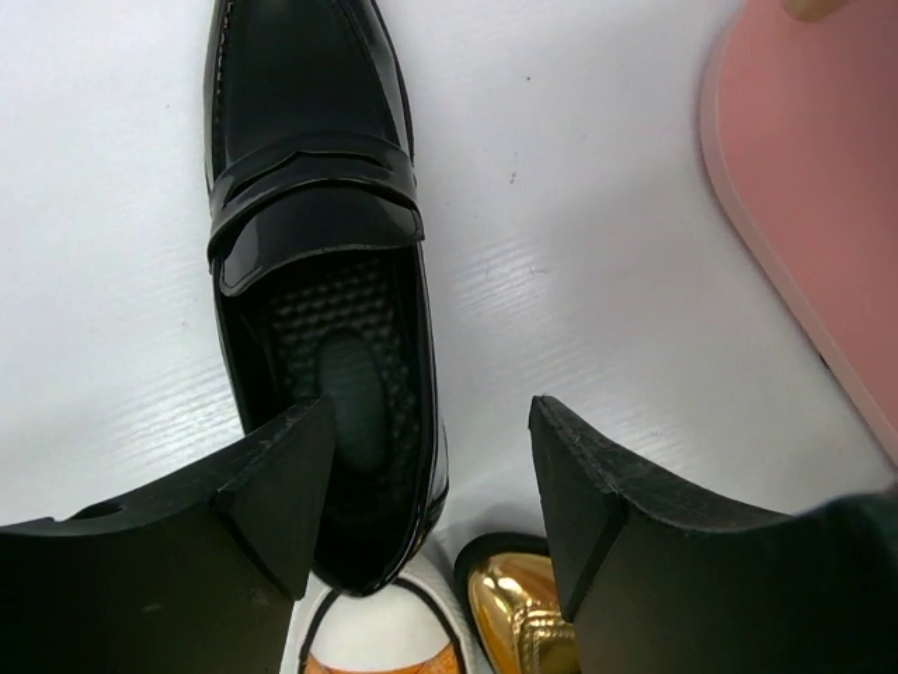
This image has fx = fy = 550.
- Quick one: lateral offset from the jaws to the shiny gold loafer at (x=507, y=596)?
- It's 3.0 centimeters to the right.
- How far are the gripper fingertips from the glossy black shoe?
- I estimate 7.0 centimeters.
